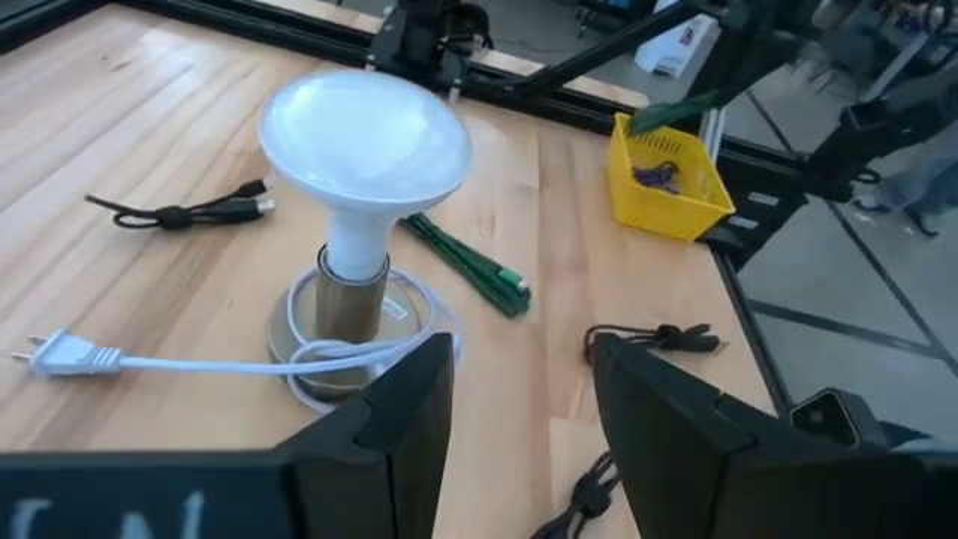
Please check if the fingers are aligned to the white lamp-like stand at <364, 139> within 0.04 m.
no

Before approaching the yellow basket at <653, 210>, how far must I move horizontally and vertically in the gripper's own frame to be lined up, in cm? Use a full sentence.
The alignment correction needed for the yellow basket at <653, 210> in the gripper's own frame is 16.1 cm right and 5.1 cm down.

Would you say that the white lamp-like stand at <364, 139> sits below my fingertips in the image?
No.

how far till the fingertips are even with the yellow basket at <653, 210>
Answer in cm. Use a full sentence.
Moving straight along its axis, the tool tip reaches the level of the yellow basket at <653, 210> after 38.7 cm.

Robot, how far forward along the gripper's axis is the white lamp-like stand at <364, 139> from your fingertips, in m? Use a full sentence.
Along the tool axis, the white lamp-like stand at <364, 139> sits beyond the tool tip by 0.118 m.

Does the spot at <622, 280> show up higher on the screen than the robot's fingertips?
Yes.

